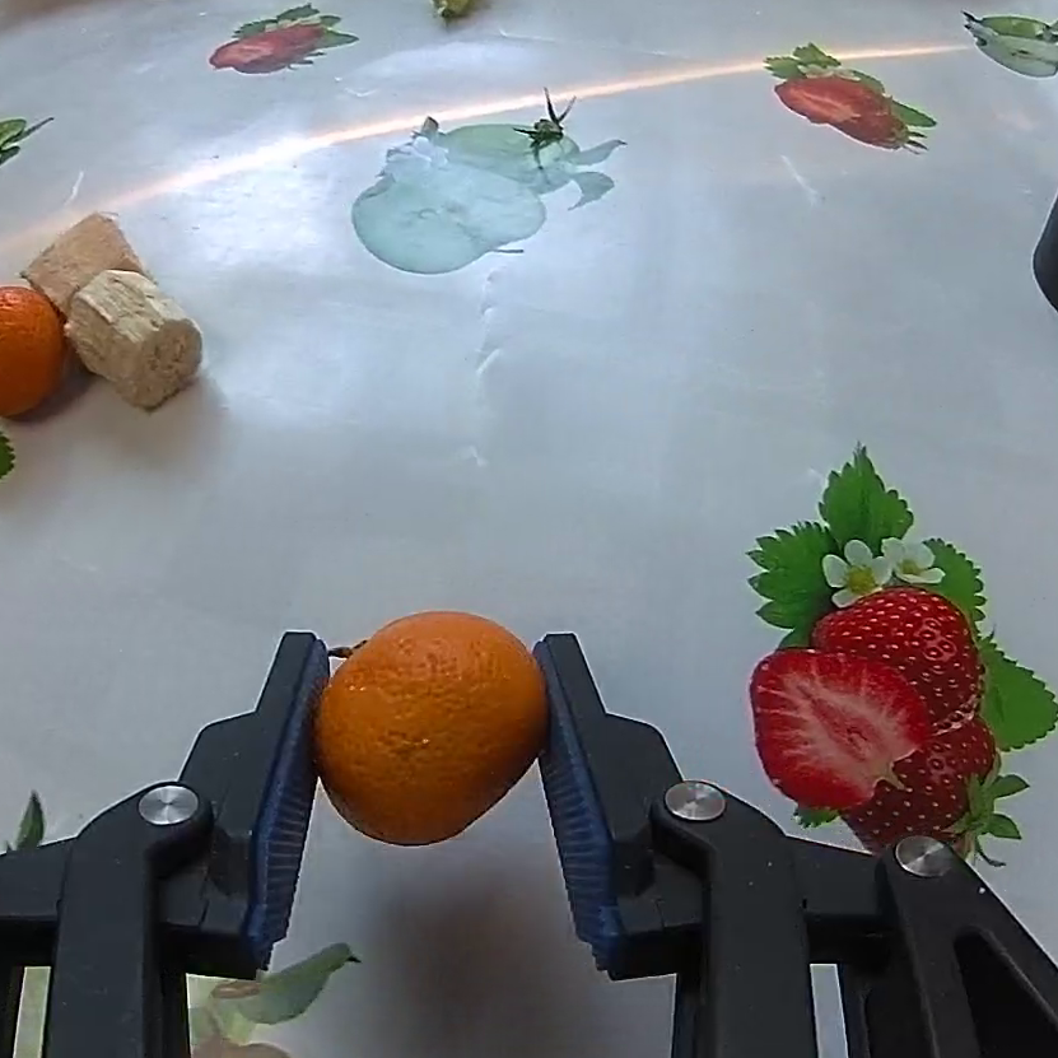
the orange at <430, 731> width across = 3 cm
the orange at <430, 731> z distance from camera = 9 cm
